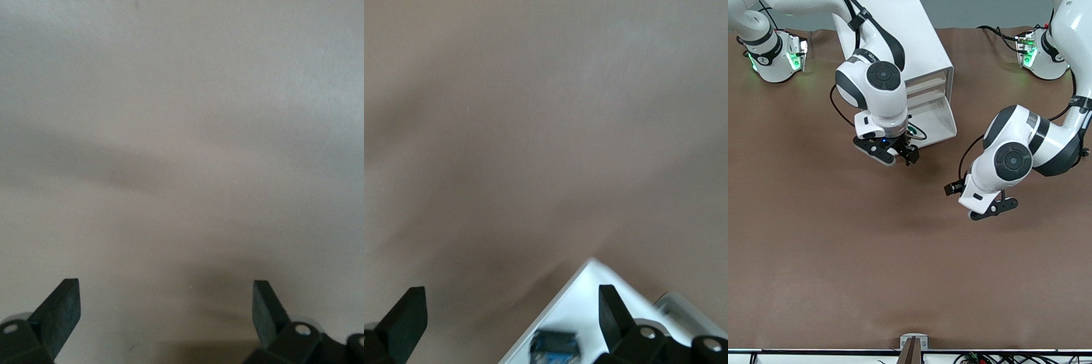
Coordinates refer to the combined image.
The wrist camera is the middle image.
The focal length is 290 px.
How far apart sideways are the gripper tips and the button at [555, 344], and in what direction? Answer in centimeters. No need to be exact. right by 3 centimeters
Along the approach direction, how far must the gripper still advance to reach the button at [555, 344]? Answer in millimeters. 45 millimeters
